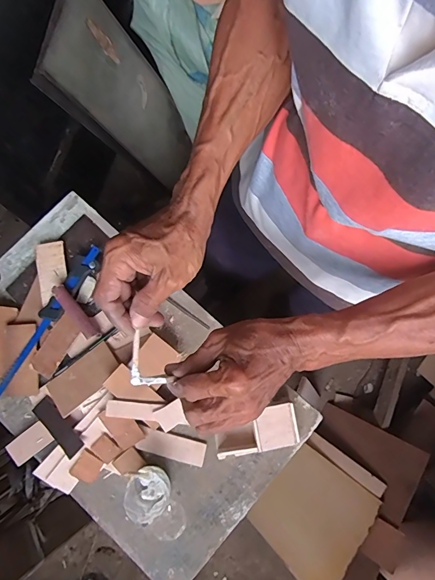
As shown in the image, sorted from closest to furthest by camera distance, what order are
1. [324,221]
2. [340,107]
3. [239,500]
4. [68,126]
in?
[340,107] < [324,221] < [239,500] < [68,126]

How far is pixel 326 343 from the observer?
0.335 m

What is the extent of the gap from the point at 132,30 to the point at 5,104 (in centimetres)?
46.2

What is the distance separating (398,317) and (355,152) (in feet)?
0.460

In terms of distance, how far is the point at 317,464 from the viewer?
97.9 centimetres

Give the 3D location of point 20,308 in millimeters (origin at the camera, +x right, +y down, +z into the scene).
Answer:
(-321, 31, 628)

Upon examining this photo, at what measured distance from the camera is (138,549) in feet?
1.879

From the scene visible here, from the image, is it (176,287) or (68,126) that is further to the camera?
(68,126)

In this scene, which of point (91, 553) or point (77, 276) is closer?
point (77, 276)

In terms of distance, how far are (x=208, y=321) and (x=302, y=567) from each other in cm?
66.0

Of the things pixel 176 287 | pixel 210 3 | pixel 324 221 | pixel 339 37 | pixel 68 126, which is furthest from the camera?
pixel 68 126

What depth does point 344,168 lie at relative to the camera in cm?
28.0

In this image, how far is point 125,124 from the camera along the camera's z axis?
101.7cm

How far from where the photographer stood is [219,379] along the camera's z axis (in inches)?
12.31

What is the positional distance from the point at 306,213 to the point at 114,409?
0.395 meters

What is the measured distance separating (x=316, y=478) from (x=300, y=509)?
0.269ft

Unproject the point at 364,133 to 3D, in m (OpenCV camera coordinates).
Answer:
(0.094, -0.100, 0.246)

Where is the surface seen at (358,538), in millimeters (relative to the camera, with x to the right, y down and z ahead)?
(319, 560, 870)

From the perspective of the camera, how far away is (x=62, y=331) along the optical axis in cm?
61.1

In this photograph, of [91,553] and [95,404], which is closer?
[95,404]

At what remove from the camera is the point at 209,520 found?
1.906ft

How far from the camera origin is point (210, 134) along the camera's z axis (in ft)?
1.108

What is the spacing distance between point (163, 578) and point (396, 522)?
1.848 ft
